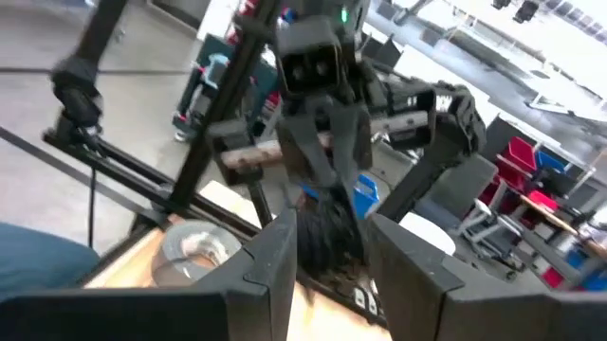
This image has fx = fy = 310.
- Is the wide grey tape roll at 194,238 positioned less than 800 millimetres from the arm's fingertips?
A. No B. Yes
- B
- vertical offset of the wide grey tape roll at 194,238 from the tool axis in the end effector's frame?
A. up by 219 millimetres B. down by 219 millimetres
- B
